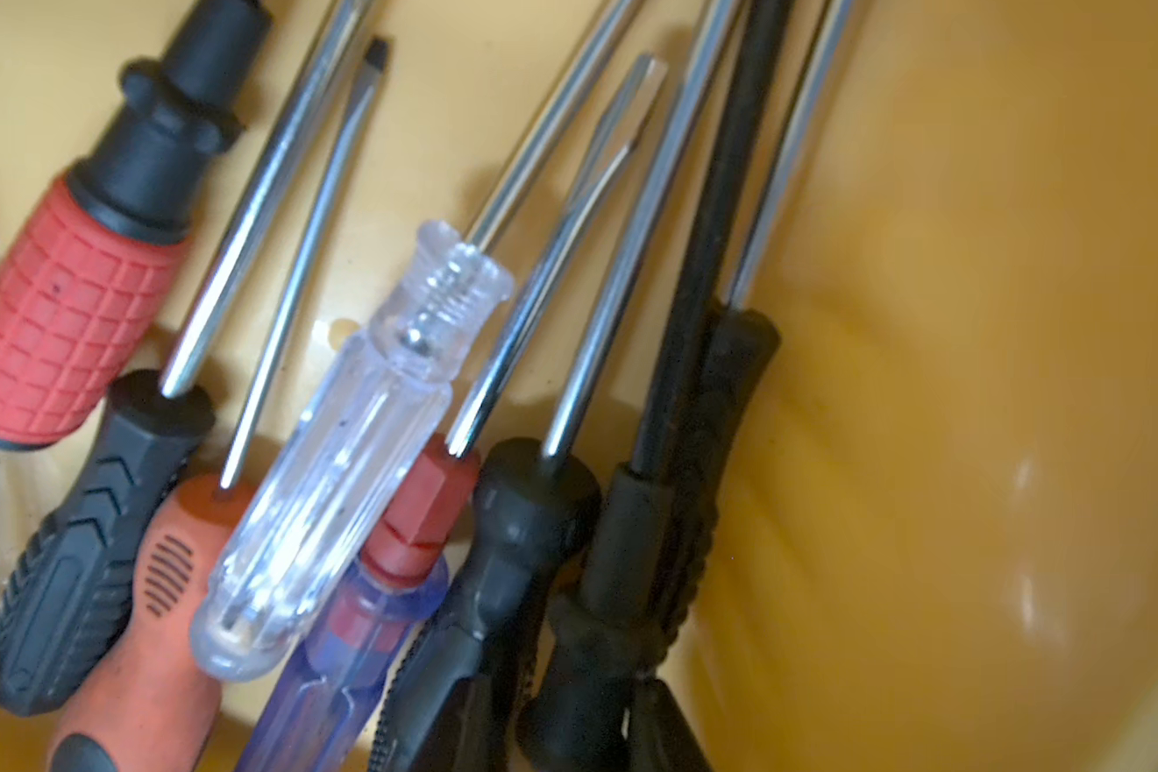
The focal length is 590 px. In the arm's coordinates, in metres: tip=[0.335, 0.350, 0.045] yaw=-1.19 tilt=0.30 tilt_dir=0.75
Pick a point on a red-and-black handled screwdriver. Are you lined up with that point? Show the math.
Red-and-black handled screwdriver: at (71, 319)
Where the gripper would land: (539, 708)
Error right in the picture ≈ -0.073 m
Error up in the picture ≈ 0.057 m
Picture right, in the arm's axes = (cos(yaw), sin(yaw)) = (cos(-1.19), sin(-1.19)) = (0.372, -0.928)
Picture up, in the arm's axes = (-sin(yaw), cos(yaw)) = (0.928, 0.372)
Move = error right · picture right + error up · picture up = -0.073 · (0.372, -0.928) + 0.057 · (0.928, 0.372) = (0.026, 0.089) m
Target = tip + move = (0.335, 0.350) + (0.026, 0.089) = (0.361, 0.439) m
Distance to move = √(0.026² + 0.089²) = 0.093 m
Lined up (within 0.02 m)? 0.093 ≥ 0.02, so no
